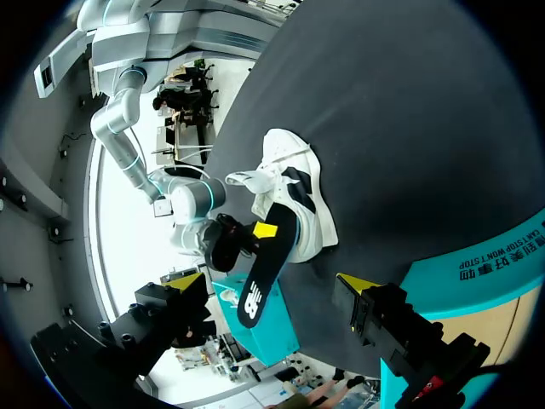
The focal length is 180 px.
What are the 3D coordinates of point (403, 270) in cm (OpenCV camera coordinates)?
(21.3, 9.9, 21.9)

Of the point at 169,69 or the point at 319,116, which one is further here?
the point at 169,69

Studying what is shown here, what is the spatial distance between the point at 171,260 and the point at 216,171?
2567 mm

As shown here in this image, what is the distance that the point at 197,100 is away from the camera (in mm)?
2923

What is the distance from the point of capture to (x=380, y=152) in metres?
0.233

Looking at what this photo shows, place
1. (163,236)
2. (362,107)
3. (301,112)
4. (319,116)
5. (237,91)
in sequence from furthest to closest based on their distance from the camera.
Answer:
1. (163,236)
2. (237,91)
3. (301,112)
4. (319,116)
5. (362,107)

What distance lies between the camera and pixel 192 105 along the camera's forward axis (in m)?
2.877

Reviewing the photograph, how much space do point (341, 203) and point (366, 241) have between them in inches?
3.34

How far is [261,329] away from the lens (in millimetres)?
451

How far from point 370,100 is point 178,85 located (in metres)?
3.911

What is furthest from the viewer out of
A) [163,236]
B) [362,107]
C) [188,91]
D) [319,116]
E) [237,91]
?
[188,91]

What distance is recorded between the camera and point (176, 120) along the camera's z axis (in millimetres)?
2934

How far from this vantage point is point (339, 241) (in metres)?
0.327

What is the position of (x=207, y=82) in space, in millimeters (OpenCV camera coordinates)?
(-1527, -3043, 3350)

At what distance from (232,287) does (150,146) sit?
3.754 m

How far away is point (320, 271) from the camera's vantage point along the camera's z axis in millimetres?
379

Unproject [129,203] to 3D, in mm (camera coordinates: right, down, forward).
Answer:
(-2594, -101, 2542)

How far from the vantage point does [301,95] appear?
34.0 centimetres

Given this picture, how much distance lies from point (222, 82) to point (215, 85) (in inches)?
16.31

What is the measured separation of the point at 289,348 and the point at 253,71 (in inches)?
36.70

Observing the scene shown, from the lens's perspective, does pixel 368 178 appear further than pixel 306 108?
No

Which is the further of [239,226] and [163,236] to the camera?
[163,236]

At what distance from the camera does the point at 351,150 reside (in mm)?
276
